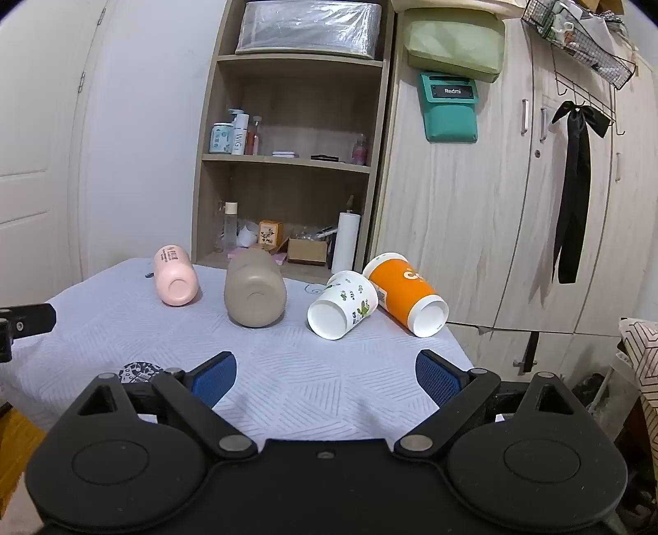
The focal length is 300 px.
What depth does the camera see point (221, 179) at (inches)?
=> about 35.9 inches
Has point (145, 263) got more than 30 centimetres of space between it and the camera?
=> yes
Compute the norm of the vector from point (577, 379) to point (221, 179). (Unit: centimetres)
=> about 149.5 centimetres
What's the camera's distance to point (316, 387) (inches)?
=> about 10.6 inches
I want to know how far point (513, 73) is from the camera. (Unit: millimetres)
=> about 552 millimetres
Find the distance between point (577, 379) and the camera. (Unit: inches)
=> about 33.2 inches
